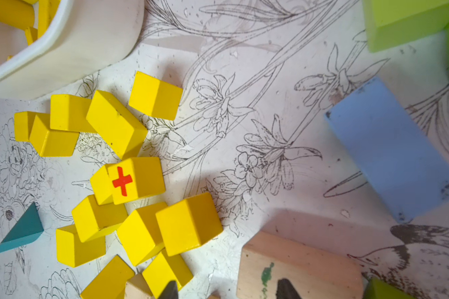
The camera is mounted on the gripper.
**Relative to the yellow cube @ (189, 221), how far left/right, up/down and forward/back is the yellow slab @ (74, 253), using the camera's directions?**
Left: 114 mm, down: 42 mm, forward: 63 mm

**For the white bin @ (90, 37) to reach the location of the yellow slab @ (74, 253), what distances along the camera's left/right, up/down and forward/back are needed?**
Left: 40 mm, down: 161 mm, forward: 43 mm

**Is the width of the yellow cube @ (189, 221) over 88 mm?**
Nope

